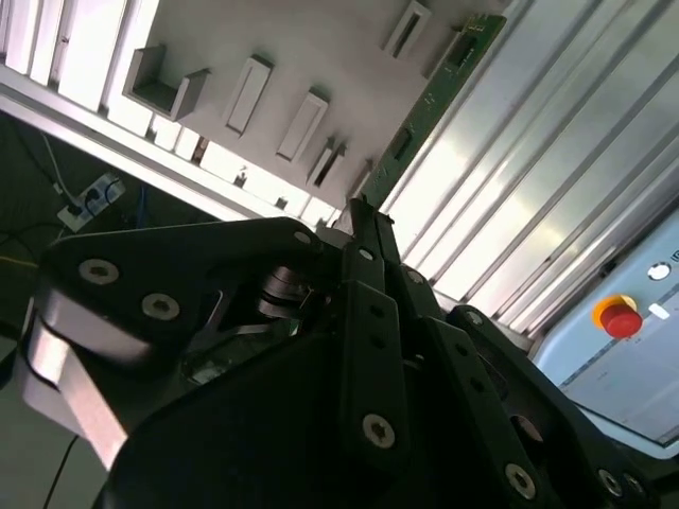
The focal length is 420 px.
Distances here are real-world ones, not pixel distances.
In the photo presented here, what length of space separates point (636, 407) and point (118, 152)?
55.9 cm

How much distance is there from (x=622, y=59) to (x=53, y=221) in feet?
4.937

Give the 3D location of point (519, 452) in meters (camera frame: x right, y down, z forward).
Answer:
(0.032, 0.035, 0.073)

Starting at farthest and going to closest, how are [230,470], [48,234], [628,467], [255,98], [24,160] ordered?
[48,234] → [24,160] → [255,98] → [628,467] → [230,470]

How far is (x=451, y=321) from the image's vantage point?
0.403 ft

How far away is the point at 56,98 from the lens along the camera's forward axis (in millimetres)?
329

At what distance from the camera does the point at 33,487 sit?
1363 millimetres

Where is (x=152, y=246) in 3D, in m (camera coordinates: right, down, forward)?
(-0.038, -0.001, 0.086)

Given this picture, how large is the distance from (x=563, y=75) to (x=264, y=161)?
0.774 feet

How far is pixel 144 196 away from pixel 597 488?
4.471 ft

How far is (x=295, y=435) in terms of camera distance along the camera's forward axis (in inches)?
2.61

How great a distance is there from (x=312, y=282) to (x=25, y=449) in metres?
1.803

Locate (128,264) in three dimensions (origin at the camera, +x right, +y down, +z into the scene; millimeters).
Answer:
(-39, 3, 79)

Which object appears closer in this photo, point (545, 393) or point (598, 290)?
point (545, 393)

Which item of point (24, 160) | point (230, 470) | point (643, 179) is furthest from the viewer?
point (24, 160)

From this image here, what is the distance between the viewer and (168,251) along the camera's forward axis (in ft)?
0.286

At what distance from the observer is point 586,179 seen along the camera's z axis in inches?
13.63

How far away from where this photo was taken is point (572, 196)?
1.162ft

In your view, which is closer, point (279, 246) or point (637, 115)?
point (279, 246)

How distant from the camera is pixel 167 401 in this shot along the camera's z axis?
72 mm

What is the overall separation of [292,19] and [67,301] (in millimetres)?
278

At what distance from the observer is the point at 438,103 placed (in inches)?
6.42

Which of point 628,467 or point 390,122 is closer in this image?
point 628,467
